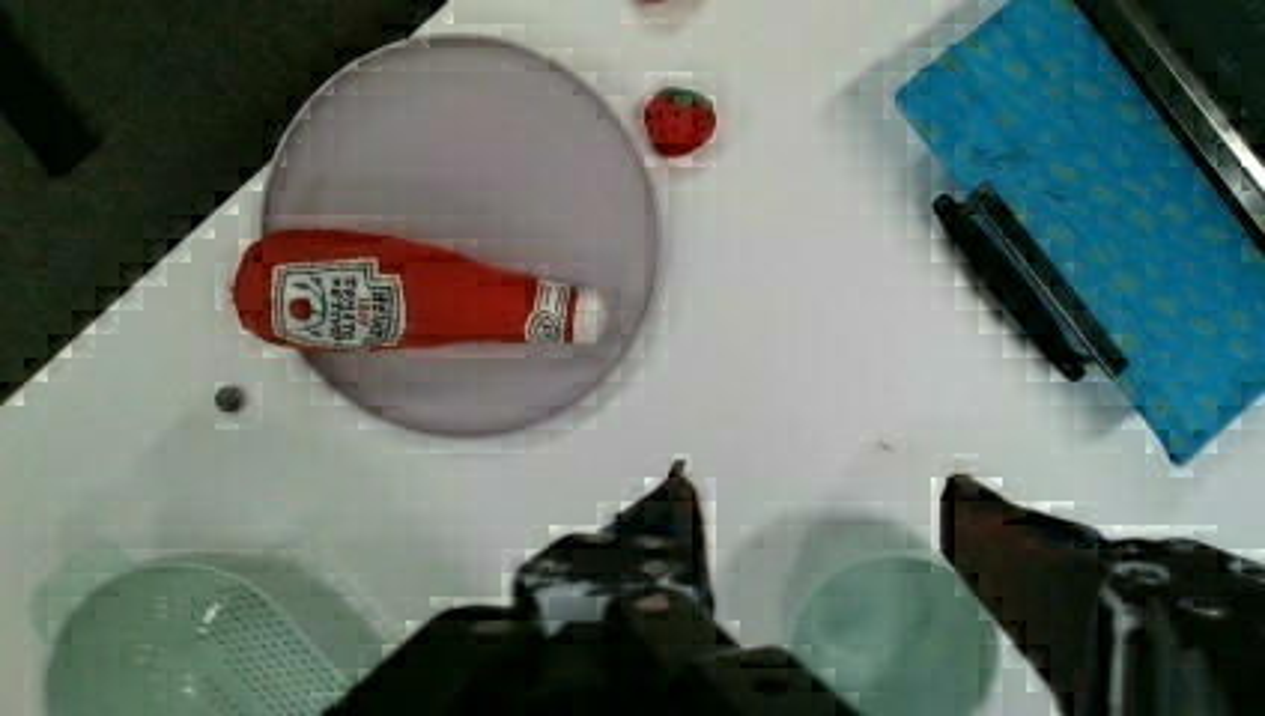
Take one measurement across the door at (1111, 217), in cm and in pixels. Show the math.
Real span: about 13.9 cm
Opposite edges: (1005, 305), (1189, 153)
Apparent span = sqrt((1189 - 1005)^2 + (305 - 153)^2) = 239 px
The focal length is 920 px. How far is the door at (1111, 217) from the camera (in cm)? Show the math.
Distance = focal length * real span / apparent span = 920 * 13.9 / 239 = 53.5 cm
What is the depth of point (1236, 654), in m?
0.100
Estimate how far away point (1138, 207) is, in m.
0.551
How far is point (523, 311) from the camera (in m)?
0.543
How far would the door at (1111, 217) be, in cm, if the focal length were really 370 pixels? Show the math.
Distance = focal length * real span / apparent span = 370 * 13.9 / 239 = 21.5 cm
